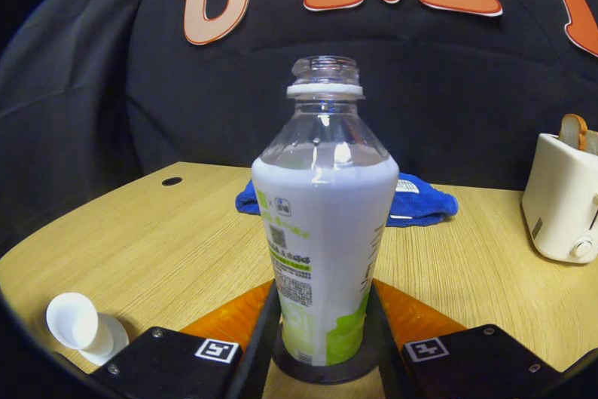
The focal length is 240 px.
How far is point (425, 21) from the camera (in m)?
0.269
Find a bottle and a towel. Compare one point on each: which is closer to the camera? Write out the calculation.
Bottle: pixel (323, 170), depth ≈ 7.9 cm
Towel: pixel (424, 204), depth ≈ 33.0 cm
Compare the depths: 7.9 < 33.0
Answer: bottle
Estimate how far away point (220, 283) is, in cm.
22.5
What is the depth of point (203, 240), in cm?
30.0
